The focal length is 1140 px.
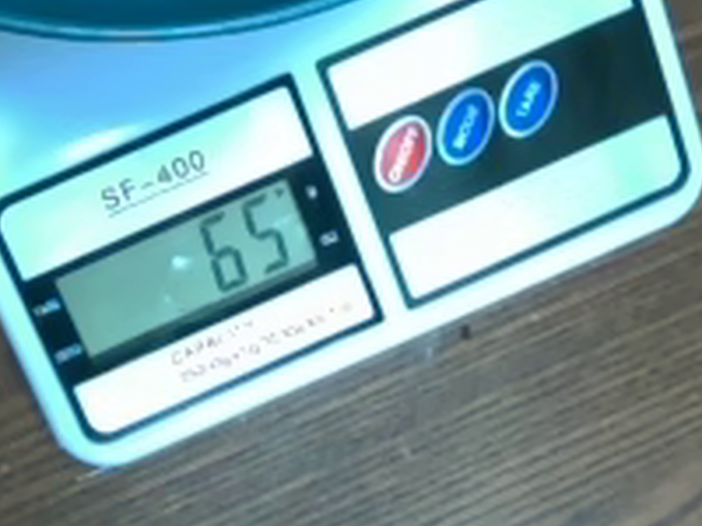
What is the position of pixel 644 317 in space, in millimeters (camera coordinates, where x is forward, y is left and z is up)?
(277, -66, -13)

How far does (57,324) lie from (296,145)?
61 millimetres

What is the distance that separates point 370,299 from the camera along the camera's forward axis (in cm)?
24.6

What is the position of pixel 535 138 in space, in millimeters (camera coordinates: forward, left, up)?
(251, -37, 26)

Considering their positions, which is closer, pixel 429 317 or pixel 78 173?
pixel 78 173

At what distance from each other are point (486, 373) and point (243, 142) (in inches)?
3.16

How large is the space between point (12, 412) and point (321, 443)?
70 millimetres

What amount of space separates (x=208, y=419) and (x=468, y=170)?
7.6 centimetres

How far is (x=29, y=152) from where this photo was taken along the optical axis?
0.224m

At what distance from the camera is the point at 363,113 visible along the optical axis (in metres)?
0.240

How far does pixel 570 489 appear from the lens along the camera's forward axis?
0.274 m

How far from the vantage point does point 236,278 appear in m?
0.239

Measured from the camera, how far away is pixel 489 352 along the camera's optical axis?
26.9 cm

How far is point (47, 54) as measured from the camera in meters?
0.223

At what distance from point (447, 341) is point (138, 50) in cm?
9.6

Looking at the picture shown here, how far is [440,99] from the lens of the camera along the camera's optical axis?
0.244 metres

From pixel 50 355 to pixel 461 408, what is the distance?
9.6cm

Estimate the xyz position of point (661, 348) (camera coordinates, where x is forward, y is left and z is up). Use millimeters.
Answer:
(278, -71, -21)

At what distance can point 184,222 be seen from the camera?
234 millimetres
